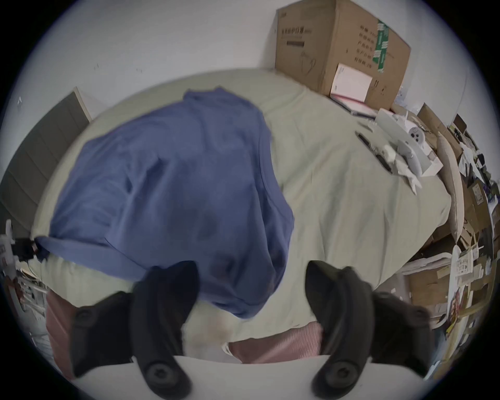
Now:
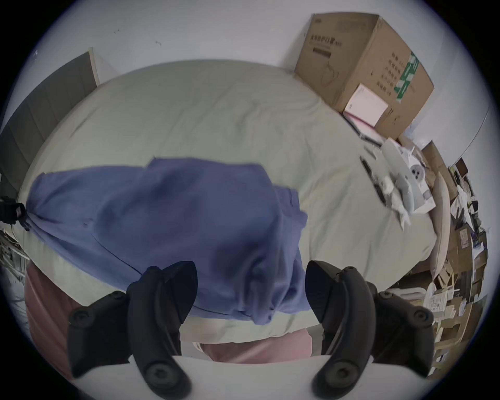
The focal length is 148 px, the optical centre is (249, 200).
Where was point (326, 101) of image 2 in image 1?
[311, 88]
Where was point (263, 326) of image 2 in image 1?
[284, 317]
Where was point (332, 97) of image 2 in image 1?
[316, 83]
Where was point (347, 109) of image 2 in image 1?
[333, 91]
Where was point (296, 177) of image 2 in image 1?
[293, 164]
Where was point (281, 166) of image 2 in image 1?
[276, 155]
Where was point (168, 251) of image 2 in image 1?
[179, 256]
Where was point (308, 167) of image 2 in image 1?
[304, 151]
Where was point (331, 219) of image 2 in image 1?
[337, 196]
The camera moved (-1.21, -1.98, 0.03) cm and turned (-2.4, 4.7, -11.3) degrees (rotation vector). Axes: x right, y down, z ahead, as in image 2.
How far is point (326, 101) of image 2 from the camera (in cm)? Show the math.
Match in image 1: (311, 88)
Lens distortion: too large to triangulate
Estimated depth ≈ 48.2 cm
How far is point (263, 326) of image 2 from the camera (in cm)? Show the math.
Match in image 1: (284, 317)
Lens distortion: too large to triangulate
Estimated depth ≈ 12.3 cm
